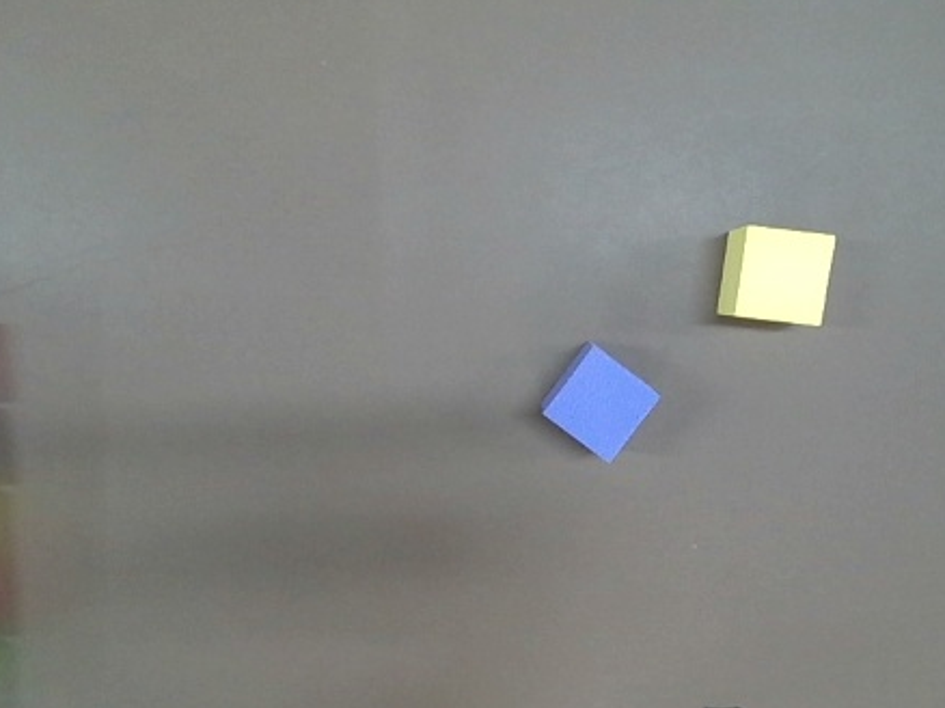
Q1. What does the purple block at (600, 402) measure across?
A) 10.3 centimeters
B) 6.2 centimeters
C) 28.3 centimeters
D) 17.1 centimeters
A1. B)

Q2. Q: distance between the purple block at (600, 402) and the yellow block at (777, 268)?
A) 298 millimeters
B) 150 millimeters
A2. B)

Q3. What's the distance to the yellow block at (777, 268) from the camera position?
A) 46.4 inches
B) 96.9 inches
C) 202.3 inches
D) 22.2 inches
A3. D)

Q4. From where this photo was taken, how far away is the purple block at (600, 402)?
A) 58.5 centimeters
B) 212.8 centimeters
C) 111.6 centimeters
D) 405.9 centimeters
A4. A)

